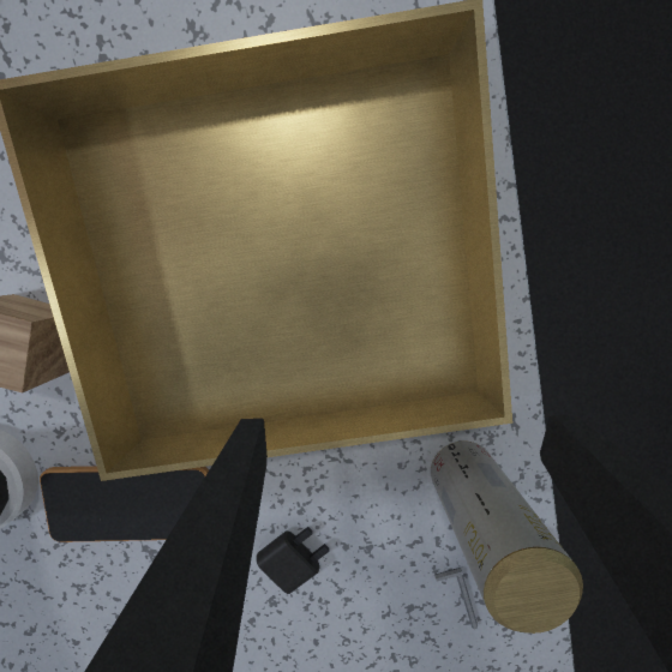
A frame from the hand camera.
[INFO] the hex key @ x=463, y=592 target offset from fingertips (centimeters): right by 9.7, down by 28.5, forward by 13.9
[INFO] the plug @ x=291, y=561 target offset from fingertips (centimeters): left by 5.5, down by 24.1, forward by 13.9
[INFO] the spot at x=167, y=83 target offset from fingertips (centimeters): left by 12.4, up by 11.3, forward by 21.5
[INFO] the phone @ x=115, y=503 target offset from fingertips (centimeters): left by 20.2, down by 19.7, forward by 16.3
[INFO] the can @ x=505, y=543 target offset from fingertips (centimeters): right by 7.4, down by 12.1, forward by 5.9
